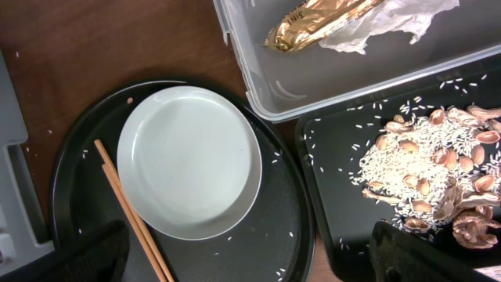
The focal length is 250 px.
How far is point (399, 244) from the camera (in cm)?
7.7
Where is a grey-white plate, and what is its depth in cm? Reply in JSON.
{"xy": [189, 156], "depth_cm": 32.2}
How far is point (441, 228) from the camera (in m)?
0.269
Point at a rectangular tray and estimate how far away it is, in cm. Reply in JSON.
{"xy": [348, 214], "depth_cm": 29.0}
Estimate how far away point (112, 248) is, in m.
0.084
